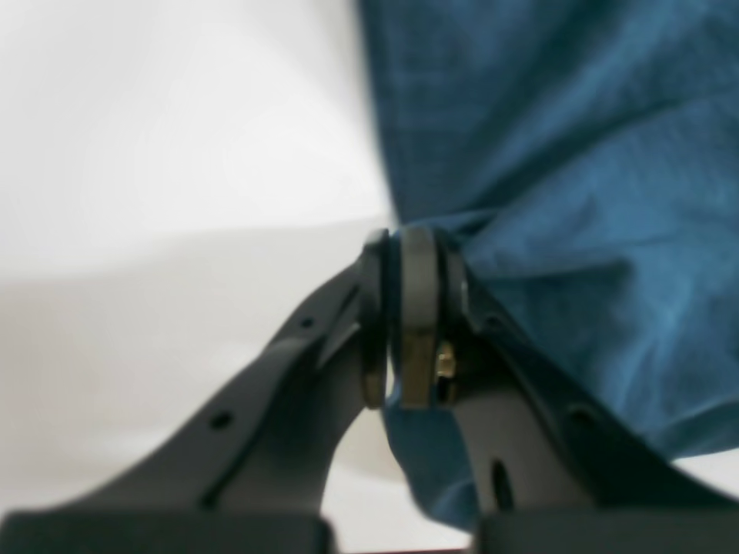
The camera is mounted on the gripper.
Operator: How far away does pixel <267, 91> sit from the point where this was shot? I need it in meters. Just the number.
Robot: 0.159
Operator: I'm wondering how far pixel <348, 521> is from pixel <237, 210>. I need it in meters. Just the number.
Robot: 0.156
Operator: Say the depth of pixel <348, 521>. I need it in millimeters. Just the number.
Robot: 204
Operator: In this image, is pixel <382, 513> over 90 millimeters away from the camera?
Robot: Yep
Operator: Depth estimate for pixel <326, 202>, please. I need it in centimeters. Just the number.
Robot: 16.5
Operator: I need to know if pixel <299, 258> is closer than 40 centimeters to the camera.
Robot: Yep
